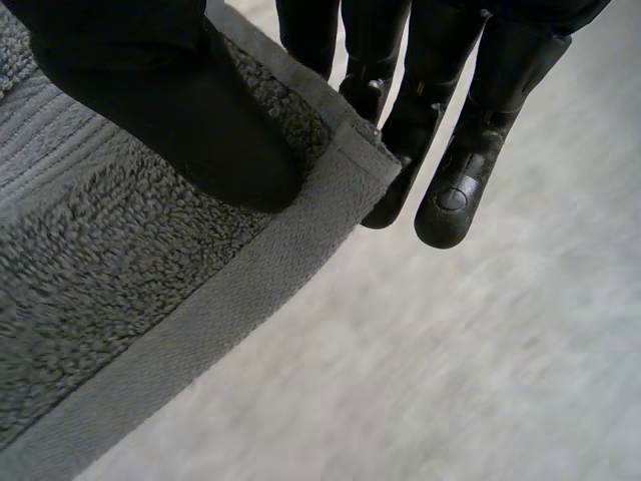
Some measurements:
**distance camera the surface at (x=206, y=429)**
Around 540 mm

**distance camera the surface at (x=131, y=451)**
Around 529 mm

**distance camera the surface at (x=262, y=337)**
Around 559 mm

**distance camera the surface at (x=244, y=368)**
Around 552 mm

